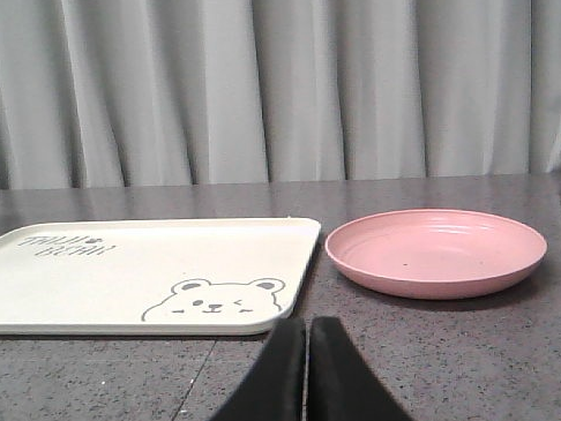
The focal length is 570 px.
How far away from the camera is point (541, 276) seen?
500 mm

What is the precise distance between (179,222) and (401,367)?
0.397m

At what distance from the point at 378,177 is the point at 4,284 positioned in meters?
0.573

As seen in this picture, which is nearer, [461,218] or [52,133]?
[461,218]

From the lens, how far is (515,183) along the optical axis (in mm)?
825

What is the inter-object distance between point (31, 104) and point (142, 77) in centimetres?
19.8

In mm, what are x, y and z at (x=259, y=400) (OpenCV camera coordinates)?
(-3, 28, 83)

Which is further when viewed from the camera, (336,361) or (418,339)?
(418,339)

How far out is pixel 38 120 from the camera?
0.991 metres

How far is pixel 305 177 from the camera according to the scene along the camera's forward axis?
3.114 ft

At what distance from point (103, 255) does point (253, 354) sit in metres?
0.290

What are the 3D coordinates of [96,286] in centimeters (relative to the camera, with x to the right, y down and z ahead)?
(-17.4, 7.2, 55.1)

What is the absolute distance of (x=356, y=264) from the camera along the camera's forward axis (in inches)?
21.37

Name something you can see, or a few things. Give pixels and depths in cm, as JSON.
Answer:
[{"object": "pleated grey curtain", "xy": [288, 68], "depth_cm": 91.2}]

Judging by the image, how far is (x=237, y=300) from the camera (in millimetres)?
494

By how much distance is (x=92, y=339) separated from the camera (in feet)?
1.498

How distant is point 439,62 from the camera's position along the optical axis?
874 mm

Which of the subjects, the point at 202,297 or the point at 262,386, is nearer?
the point at 262,386
